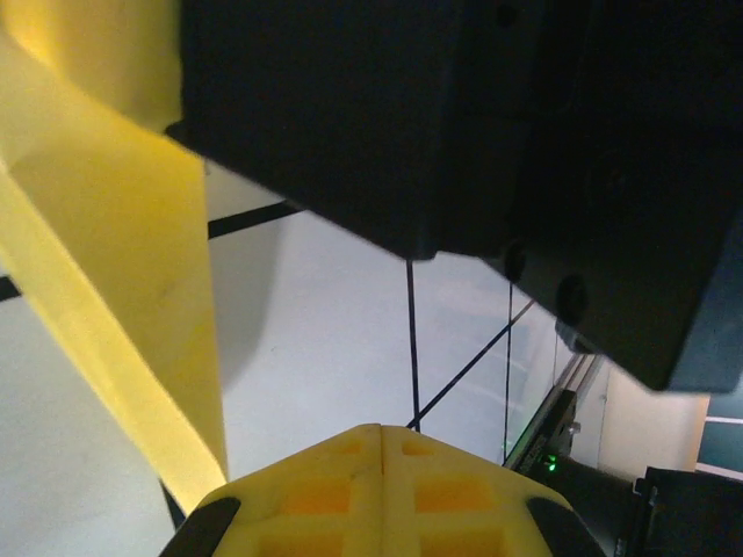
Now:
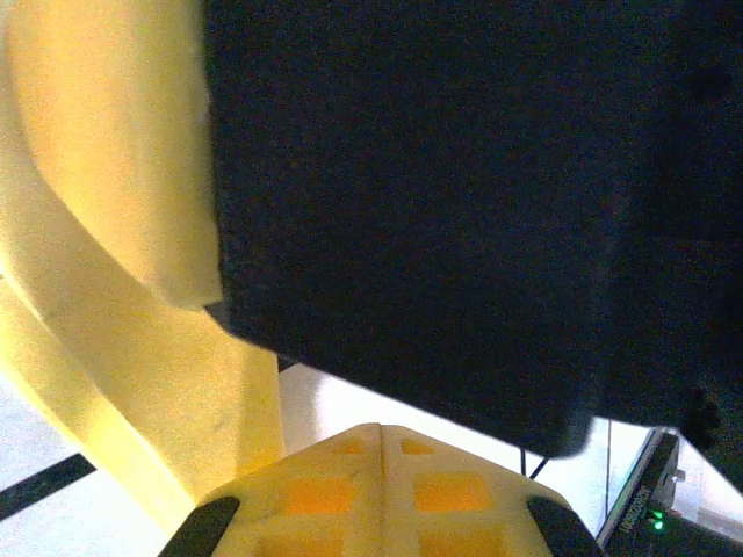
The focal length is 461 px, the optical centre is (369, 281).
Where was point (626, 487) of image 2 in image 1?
[524, 435]
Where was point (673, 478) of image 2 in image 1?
[570, 430]
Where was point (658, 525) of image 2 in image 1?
[552, 467]
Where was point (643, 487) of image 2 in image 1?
[541, 436]
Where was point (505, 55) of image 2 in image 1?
out of view
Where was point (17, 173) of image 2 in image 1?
out of view
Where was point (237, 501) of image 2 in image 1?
on the gripper
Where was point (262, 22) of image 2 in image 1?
out of view
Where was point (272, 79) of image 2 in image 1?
out of view
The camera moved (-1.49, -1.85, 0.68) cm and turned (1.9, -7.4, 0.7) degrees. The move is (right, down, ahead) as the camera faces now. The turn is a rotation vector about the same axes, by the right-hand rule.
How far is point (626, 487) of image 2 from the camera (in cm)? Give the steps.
In image 1: (524, 435)
Lens distortion: small
With the camera's turn undone = (524, 435) rotated by (-1.9, 7.4, -0.7) degrees = (598, 459)
Shift in x = 598 - 626 = -28 px
Pixels from centre = 598 - 369 = 229 px
Depth = (focal length * move right - pixels from centre * move ahead) / shift = (461 * (-1.49) - 229 * 0.68) / (-28) = (-686.89 - 155.72) / (-28) = -842.61 / (-28) = 30.1 cm
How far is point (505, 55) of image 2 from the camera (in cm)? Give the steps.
In image 1: out of view, so can't triangulate
Depth by eye ~ 3.0 cm
